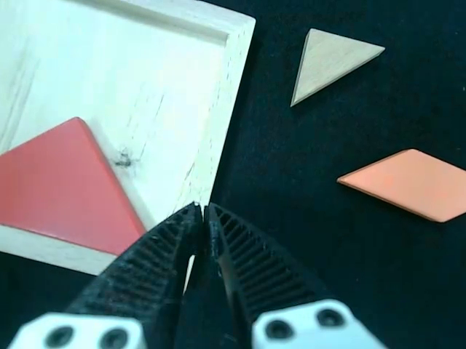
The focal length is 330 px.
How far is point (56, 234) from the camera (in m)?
0.14
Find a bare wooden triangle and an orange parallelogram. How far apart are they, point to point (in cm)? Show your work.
Bare wooden triangle: at (331, 62), depth ~ 14.8 cm
Orange parallelogram: at (408, 183), depth ~ 14.6 cm
Difference across the image ~ 6.4 cm
Depth difference = 14.8 - 14.6 = 0.2 cm
Distance = sqrt(difference across the image**2 + depth difference**2) = sqrt(6.4**2 + 0.2**2) = 6.4 cm
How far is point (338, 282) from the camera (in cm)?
15.1
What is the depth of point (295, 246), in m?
0.15
